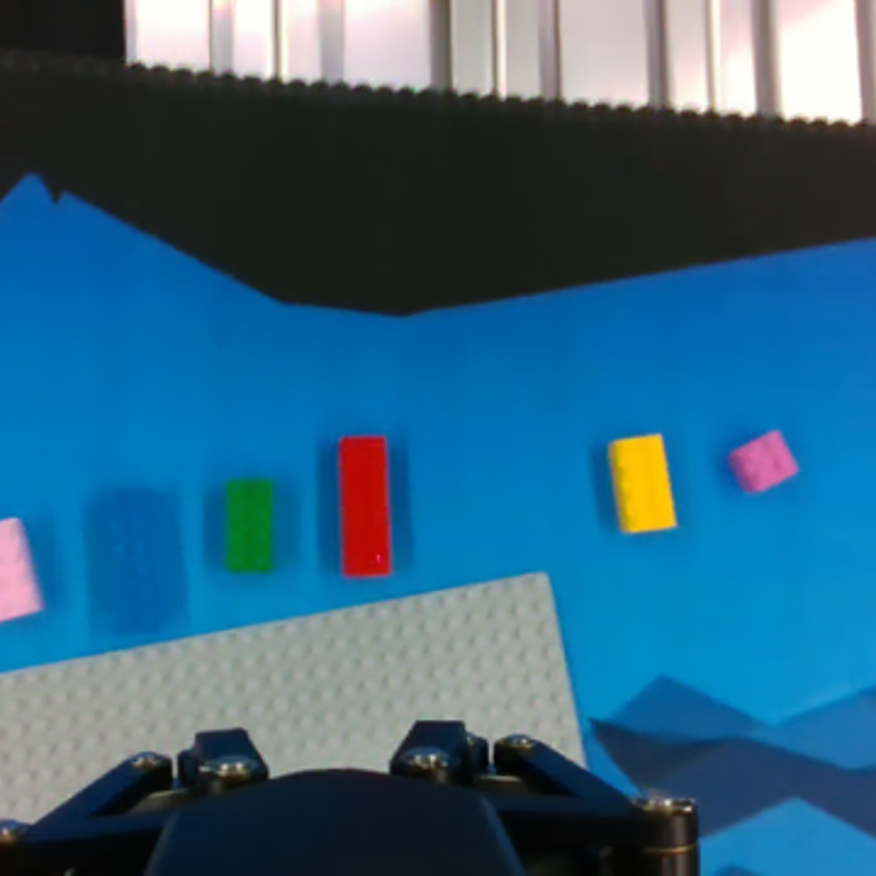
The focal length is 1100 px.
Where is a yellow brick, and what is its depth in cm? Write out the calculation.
Location: (641, 478)
Opposite edges: (635, 440), (648, 531)
Apparent size = √((648 − 635)² + (531 − 440)²) = 92 px
Physical size ≈ 3.1 cm
Distance = focal length × physical size ÷ apparent size = 1100 × 3.1 ÷ 92 = 37.1 cm
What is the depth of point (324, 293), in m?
0.372
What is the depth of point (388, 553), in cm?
36.4
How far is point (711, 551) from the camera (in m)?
0.371
